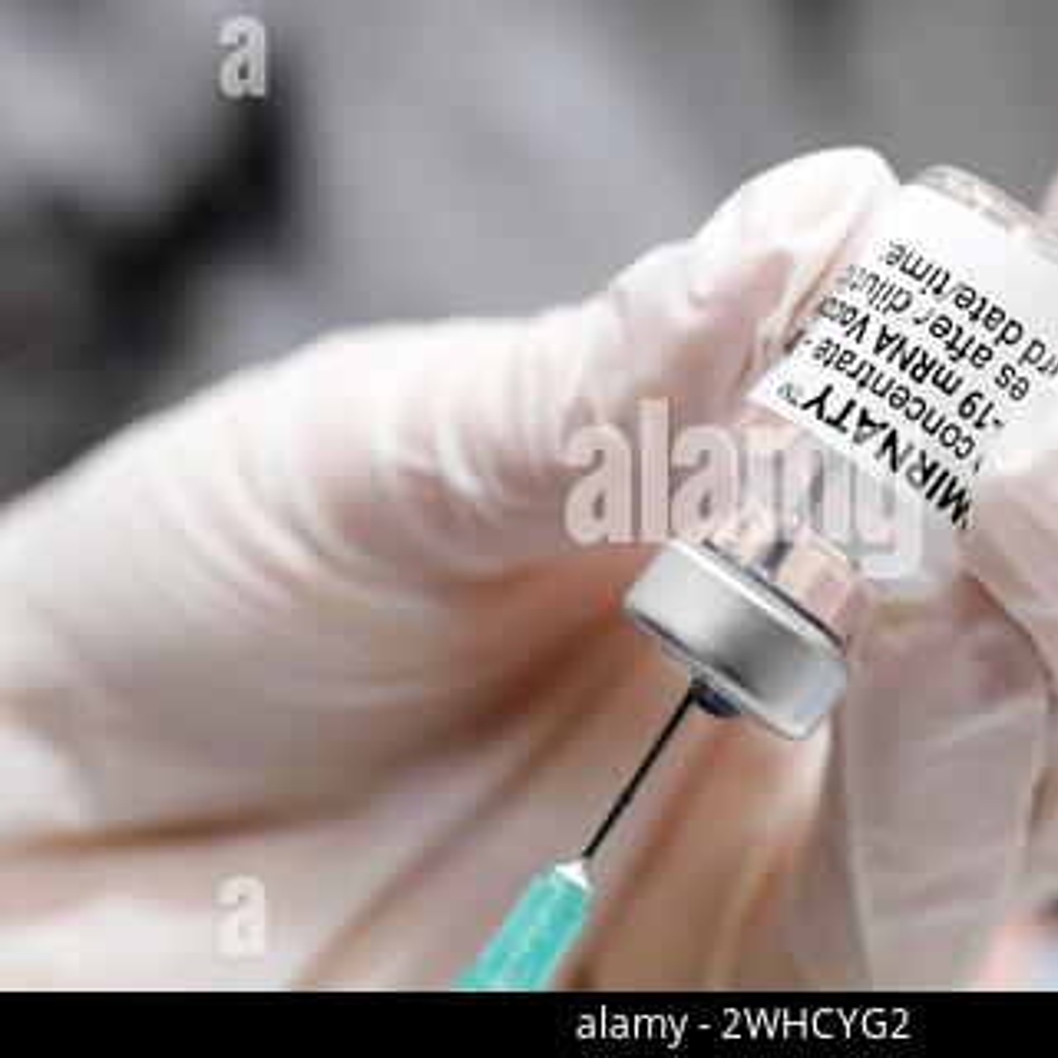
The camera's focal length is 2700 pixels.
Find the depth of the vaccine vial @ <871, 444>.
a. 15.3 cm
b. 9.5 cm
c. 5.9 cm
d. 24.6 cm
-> a.
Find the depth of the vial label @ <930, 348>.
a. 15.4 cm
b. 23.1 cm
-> a.
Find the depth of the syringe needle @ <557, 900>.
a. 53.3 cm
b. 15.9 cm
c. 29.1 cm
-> b.
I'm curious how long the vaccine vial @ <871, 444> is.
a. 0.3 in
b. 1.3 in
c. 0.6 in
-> b.
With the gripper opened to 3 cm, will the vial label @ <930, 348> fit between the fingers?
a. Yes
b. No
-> a.
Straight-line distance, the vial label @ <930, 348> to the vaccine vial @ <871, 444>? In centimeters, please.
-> 0.7 cm
